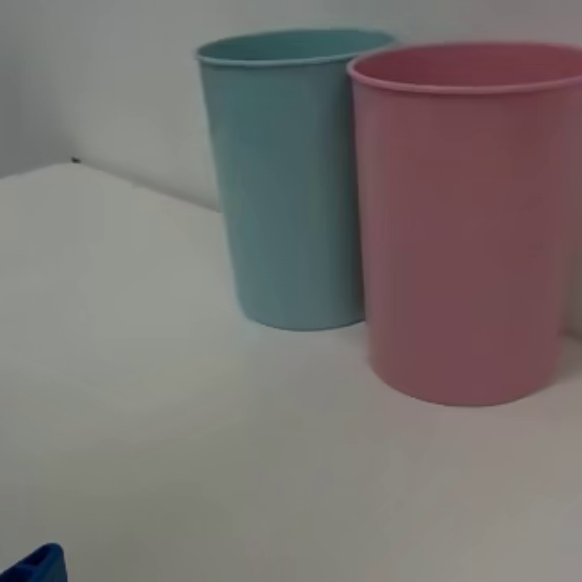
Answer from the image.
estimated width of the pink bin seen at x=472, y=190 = 15 centimeters
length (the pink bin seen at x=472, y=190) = 26 centimeters
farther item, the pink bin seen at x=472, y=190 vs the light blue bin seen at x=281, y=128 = The light blue bin
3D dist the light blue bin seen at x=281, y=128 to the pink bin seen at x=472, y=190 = 17 centimeters
